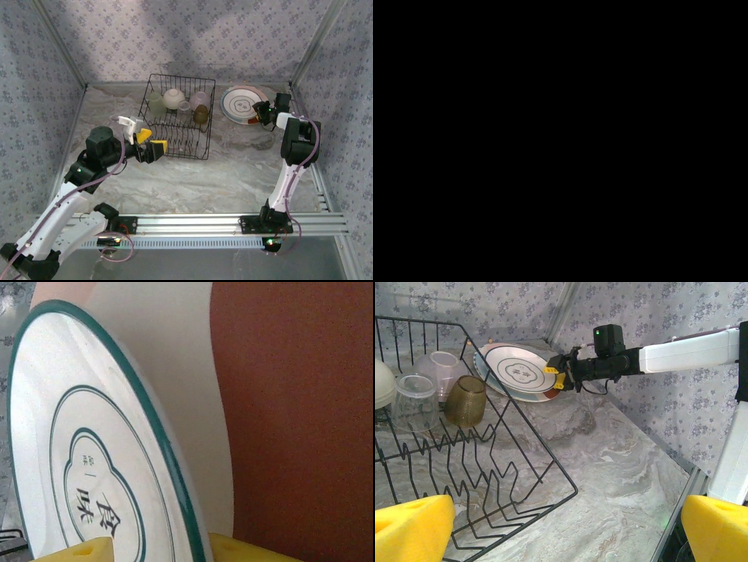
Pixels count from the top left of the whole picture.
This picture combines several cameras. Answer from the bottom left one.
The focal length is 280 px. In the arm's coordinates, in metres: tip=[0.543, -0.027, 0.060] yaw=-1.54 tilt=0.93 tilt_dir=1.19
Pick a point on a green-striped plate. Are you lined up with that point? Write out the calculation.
Green-striped plate: at (90, 451)
Spot straight below the gripper: (202, 528)
Gap right in the picture ≈ -0.062 m
Gap up in the picture ≈ 0.027 m
Picture right, in the arm's axes = (cos(yaw), sin(yaw)) = (cos(-1.54), sin(-1.54)) = (0.031, -1.000)
Picture up, in the arm's axes = (-sin(yaw), cos(yaw)) = (1.000, 0.031)
Move = gap right × picture right + gap up × picture up = -0.062 × (0.031, -1.000) + 0.027 × (1.000, 0.031) = (0.025, 0.063) m
Target = tip + move = (0.543, -0.027) + (0.025, 0.063) = (0.568, 0.036) m
Length of the move = √(0.025² + 0.063²) = 0.068 m
Lined up (within 0.02 m)? 0.068 ≥ 0.02, so no
